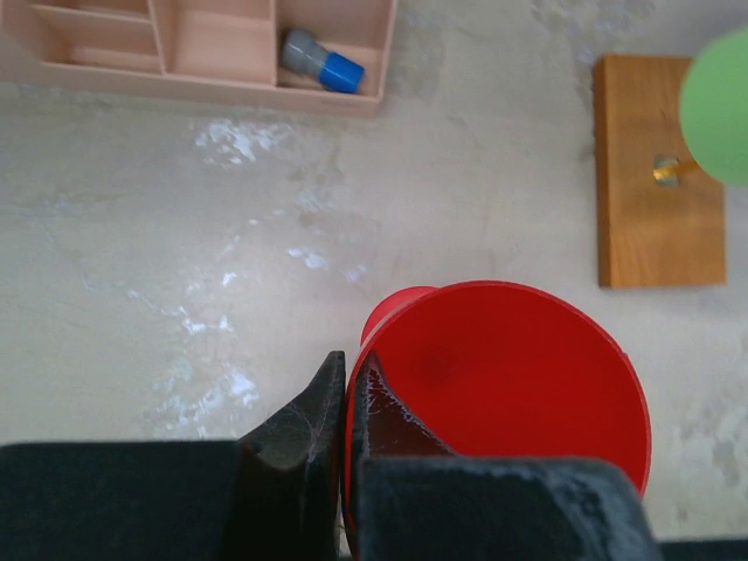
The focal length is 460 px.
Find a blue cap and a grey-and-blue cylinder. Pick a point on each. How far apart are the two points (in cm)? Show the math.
Blue cap: at (341, 75), depth ≈ 36.3 cm
Grey-and-blue cylinder: at (305, 57), depth ≈ 35.7 cm
Offset across the image ≈ 3.0 cm
Depth offset = 36.3 − 35.7 = 0.6 cm
Distance = √(offset across the image² + depth offset²) = √(3.0² + 0.6²) = 3.1 cm
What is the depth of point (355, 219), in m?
0.393
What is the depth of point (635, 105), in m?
0.408
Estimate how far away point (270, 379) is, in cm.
38.4
